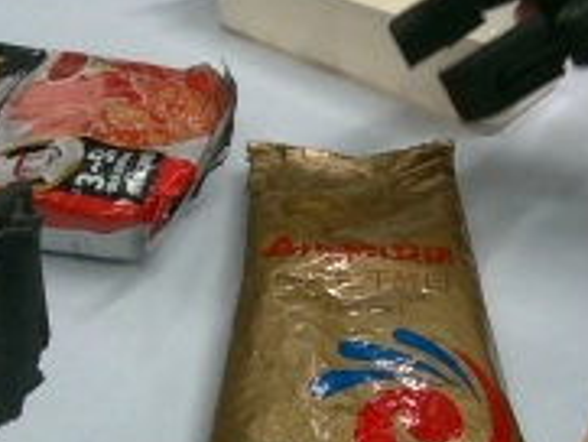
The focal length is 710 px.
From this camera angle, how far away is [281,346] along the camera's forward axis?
213mm

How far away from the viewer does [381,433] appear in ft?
0.616

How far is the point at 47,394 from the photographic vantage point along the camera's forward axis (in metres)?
0.215

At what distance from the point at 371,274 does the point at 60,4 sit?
0.351 m

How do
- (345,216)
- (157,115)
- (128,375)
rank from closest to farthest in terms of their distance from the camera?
1. (128,375)
2. (345,216)
3. (157,115)

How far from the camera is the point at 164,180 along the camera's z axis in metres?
0.253

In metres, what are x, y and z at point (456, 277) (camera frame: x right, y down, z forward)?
(0.055, 0.019, 0.240)

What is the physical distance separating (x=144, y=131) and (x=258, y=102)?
127mm

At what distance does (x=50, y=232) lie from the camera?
24.8cm

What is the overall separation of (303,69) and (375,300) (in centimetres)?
24.5

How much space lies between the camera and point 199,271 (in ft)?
0.889

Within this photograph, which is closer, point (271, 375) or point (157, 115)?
point (271, 375)

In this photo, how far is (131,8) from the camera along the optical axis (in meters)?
0.497

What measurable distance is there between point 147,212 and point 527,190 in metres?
0.201

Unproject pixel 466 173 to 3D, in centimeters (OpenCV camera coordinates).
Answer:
(8.7, -2.4, 35.7)

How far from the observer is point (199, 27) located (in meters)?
0.482

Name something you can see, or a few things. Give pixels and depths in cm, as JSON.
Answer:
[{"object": "gold packet", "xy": [365, 342], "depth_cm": 21.3}]

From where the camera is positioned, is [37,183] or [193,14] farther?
[193,14]
